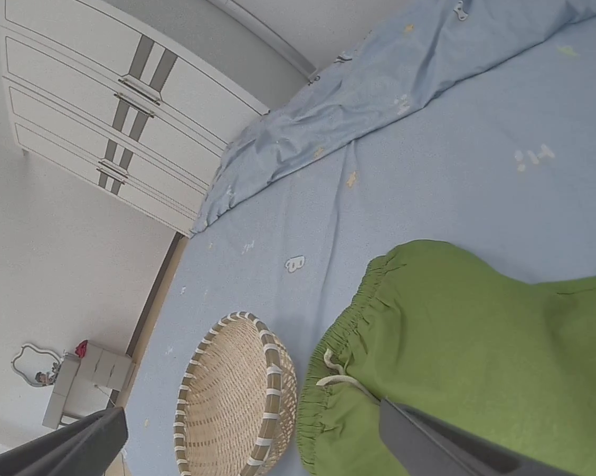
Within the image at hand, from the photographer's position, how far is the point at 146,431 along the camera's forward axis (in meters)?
0.574

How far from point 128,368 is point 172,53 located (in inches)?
114.75

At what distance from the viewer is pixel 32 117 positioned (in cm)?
123.1

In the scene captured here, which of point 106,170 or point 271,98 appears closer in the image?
point 271,98

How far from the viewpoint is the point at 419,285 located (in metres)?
0.282

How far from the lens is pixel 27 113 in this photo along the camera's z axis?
1.195 m

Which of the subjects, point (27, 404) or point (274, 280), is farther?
point (27, 404)

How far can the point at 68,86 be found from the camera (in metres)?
1.076

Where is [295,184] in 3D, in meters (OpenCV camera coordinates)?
(-0.004, -0.131, 0.679)

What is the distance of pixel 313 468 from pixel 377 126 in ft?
1.852

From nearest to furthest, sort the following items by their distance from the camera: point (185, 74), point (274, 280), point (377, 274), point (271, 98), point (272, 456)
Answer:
point (272, 456) → point (377, 274) → point (274, 280) → point (185, 74) → point (271, 98)

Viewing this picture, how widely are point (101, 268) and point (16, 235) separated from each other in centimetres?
103.8

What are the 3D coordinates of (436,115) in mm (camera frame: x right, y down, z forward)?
(239, -209, 436)

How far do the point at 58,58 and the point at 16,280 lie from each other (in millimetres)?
2387

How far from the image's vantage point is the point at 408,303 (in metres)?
0.284

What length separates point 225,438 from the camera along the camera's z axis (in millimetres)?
368

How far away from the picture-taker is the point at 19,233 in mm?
1961

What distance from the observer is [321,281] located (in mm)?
437

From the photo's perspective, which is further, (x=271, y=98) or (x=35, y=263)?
(x=35, y=263)

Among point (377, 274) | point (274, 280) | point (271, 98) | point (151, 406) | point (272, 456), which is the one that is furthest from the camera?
point (271, 98)

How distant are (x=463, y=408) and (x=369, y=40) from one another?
0.781 m

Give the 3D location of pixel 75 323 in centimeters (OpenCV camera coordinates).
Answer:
(-234.6, 86.9, 219.7)

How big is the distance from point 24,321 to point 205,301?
9.386 ft
